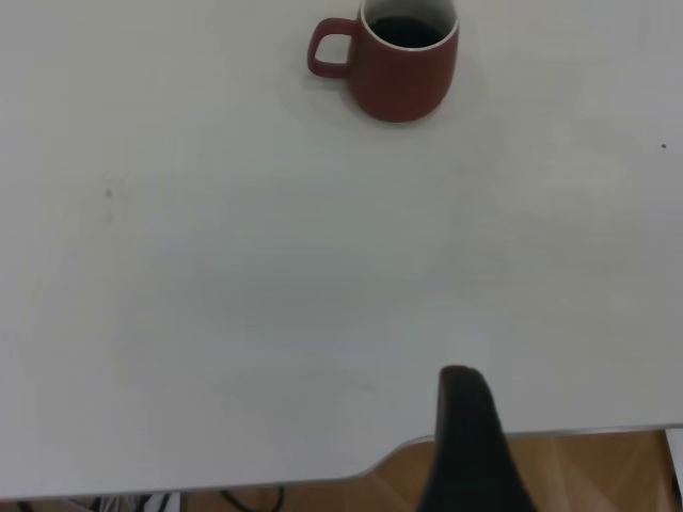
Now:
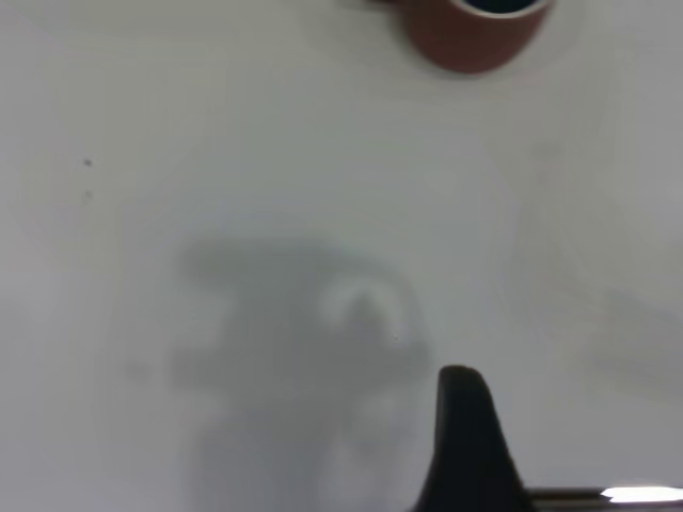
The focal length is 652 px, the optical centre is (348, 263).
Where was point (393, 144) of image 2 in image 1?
[353, 170]
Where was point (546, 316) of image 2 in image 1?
[494, 287]
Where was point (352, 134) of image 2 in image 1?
[321, 165]
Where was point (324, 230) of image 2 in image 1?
[302, 231]
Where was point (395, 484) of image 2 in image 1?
[377, 436]
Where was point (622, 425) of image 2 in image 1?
[576, 373]
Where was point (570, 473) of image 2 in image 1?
[537, 417]
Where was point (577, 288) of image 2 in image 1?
[516, 265]
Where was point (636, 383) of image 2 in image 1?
[581, 337]
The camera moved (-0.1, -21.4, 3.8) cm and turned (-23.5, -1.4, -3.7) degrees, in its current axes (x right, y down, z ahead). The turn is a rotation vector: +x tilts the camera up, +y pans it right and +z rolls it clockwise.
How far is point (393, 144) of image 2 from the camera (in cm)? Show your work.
Match in image 1: (353, 170)
Lens distortion: small
With the camera's turn undone = (353, 170) rotated by (23.5, 1.4, 3.7) degrees = (388, -137)
Disparity in y = -137 − 144 = -281 px
Pixels from centre = -137 − 263 = -400 px
Depth = (focal length × move down − pixels from centre × move ahead) ÷ disparity = (652 × (-21.4) − (-400) × 3.8) ÷ (-281) = (-13952.8 − (-1520)) ÷ (-281) = -12432.8 ÷ (-281) = 44.2 cm
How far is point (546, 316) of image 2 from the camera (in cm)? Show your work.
Match in image 1: (494, 287)
Lens distortion: small
With the camera's turn undone = (494, 287) rotated by (23.5, 1.4, 3.7) degrees = (529, 18)
Disparity in y = 18 − 316 = -298 px
Pixels from centre = 18 − 263 = -245 px
Depth = (focal length × move down − pixels from centre × move ahead) ÷ disparity = (652 × (-21.4) − (-245) × 3.8) ÷ (-298) = (-13952.8 − (-931)) ÷ (-298) = -13021.8 ÷ (-298) = 43.7 cm
